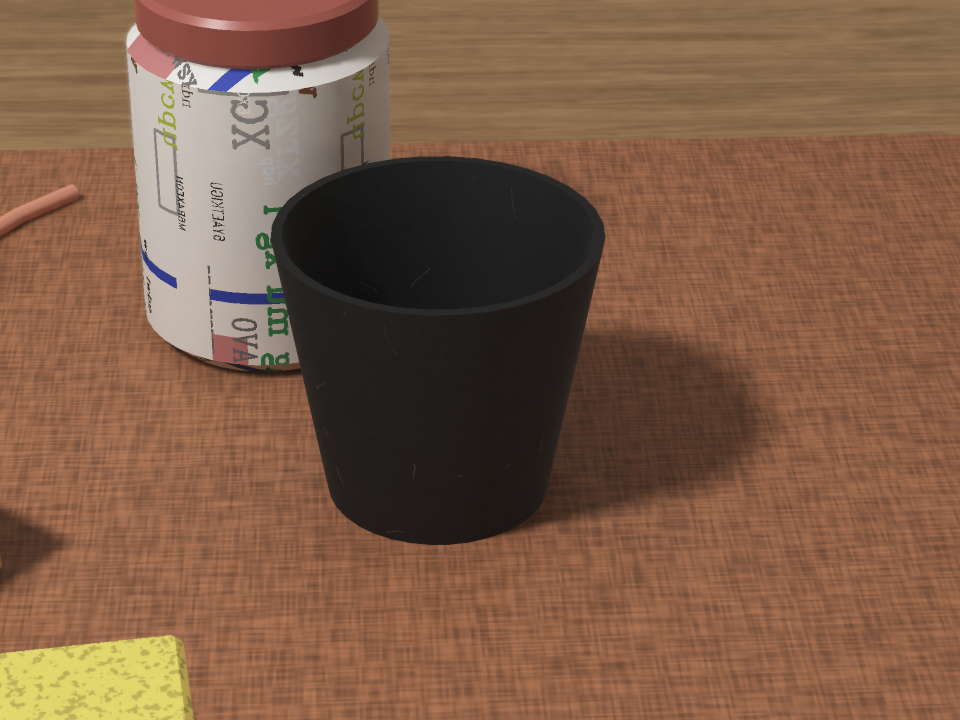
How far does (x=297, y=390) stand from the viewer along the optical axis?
75.0 centimetres

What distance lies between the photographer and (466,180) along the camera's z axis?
2.309 ft

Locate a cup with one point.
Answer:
(437,380)

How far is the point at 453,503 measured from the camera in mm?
671

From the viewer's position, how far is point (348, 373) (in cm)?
64.9

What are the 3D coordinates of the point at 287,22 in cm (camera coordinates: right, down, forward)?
(-5.5, -9.7, 69.9)

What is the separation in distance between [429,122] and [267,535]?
1.78 metres

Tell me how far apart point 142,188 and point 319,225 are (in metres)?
0.08

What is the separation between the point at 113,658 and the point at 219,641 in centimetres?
7.1

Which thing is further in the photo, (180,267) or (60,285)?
(60,285)

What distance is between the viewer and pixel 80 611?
0.65 metres

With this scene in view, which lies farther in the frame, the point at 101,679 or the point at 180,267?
the point at 180,267

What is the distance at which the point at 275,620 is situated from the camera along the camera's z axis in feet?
2.14

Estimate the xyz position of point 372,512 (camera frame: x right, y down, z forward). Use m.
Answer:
(-0.030, 0.043, 0.680)

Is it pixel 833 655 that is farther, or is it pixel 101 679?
pixel 833 655

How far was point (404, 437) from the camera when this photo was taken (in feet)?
2.15

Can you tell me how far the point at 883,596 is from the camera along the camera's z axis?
0.66 m

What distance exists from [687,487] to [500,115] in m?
1.77
